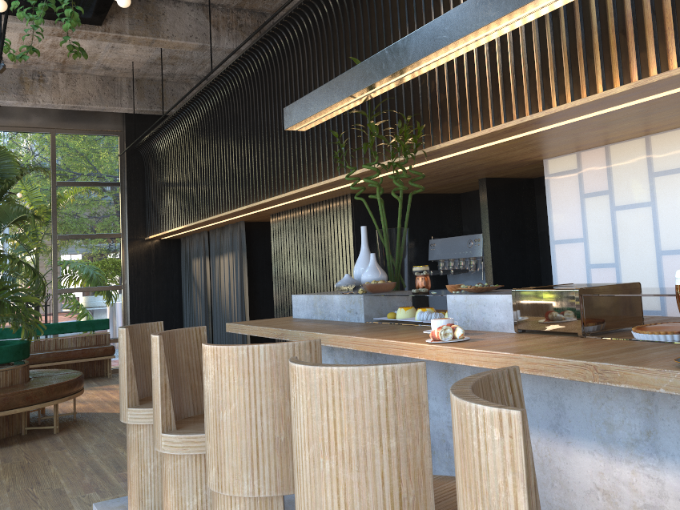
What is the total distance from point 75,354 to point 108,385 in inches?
35.8

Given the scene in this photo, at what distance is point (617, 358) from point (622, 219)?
8.53ft

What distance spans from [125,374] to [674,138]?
3261mm

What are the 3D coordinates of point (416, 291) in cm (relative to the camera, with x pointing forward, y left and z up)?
(361, -39, -18)

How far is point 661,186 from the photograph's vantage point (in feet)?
13.0

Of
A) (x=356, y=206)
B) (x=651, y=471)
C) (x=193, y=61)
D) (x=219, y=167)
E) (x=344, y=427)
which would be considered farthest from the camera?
(x=193, y=61)

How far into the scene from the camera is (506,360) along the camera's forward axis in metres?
2.20

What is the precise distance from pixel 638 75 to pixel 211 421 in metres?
2.16

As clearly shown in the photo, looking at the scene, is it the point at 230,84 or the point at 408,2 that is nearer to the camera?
the point at 408,2

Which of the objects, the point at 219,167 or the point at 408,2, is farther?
the point at 219,167

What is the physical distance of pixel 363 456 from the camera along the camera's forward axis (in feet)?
5.47

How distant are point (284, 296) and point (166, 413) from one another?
480cm

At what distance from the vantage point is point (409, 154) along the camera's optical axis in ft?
14.5

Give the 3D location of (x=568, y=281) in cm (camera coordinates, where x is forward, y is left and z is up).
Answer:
(472, -155, -19)

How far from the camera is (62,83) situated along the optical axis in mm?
10661

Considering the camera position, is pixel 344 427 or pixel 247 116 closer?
pixel 344 427

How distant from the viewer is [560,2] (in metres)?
2.58

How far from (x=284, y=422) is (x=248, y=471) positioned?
0.19 meters

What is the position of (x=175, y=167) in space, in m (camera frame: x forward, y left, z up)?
(10.01, 2.23, 1.21)

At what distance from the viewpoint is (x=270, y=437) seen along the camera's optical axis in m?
2.39

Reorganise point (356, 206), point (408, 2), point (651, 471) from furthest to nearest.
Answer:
point (356, 206) → point (408, 2) → point (651, 471)

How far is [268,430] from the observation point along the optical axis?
2386 millimetres

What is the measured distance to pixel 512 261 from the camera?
5.83m
